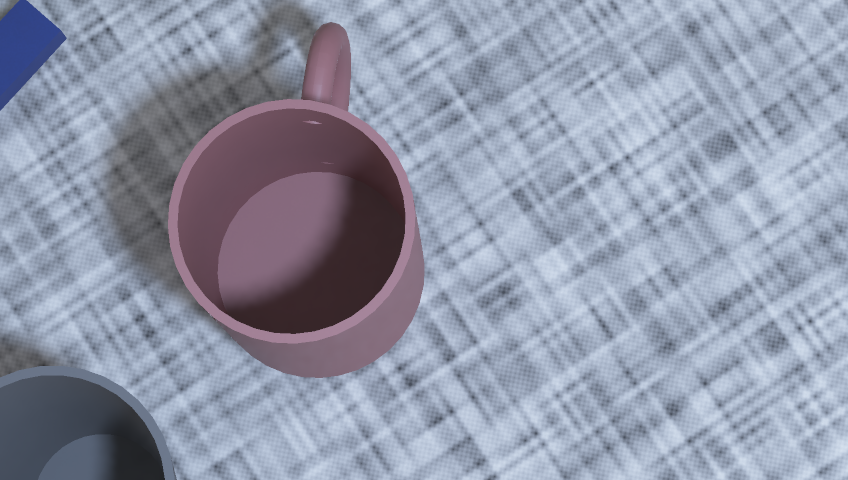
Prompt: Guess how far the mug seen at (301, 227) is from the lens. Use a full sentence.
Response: The z-distance from the camera to the mug seen at (301, 227) is 81.0 cm.

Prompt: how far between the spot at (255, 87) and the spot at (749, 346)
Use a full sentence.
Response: The vector from the spot at (255, 87) to the spot at (749, 346) has a length of 20.1 cm.

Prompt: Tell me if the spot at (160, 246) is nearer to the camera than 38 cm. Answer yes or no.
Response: no

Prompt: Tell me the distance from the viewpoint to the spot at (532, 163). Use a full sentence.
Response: The z-distance from the camera to the spot at (532, 163) is 81.6 cm.

